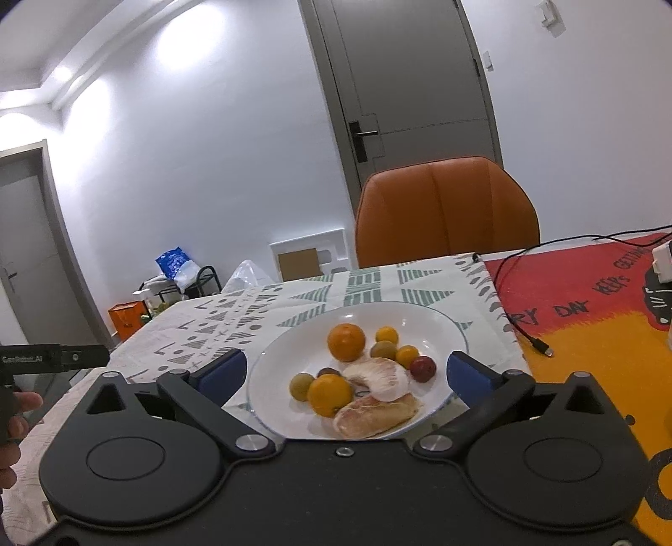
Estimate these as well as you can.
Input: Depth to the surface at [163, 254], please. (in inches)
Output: It's 72.9 inches away.
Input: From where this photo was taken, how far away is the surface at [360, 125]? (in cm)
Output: 156.3 centimeters or so.
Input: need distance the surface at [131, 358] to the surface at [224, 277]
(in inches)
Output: The distance is about 65.0 inches.
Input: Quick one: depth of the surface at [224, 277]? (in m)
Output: I'd estimate 2.033 meters.
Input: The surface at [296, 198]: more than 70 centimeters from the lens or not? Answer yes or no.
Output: yes
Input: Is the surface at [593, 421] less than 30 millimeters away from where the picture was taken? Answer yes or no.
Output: no
